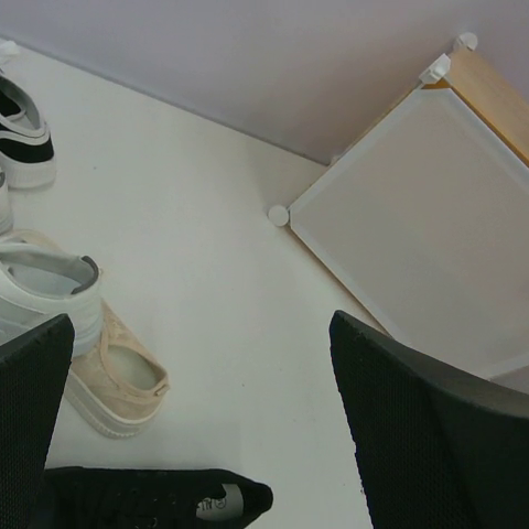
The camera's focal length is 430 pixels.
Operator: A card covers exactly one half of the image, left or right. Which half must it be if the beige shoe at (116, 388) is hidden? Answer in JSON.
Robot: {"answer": "left"}
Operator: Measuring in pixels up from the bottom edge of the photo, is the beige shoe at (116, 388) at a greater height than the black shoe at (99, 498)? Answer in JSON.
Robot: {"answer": "yes"}
